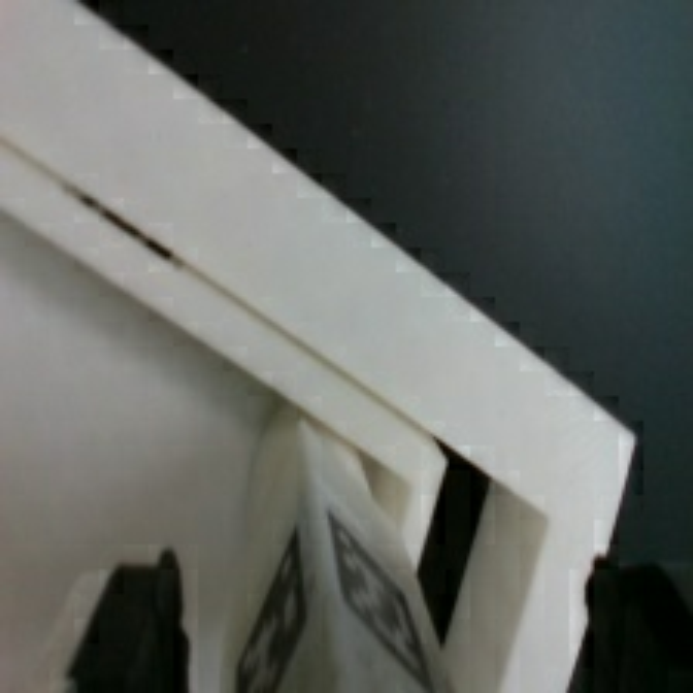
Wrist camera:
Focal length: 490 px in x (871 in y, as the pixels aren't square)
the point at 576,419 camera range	12 cm
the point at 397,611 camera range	8 cm
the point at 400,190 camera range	14 cm
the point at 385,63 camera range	14 cm
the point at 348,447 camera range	12 cm
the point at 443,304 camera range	11 cm
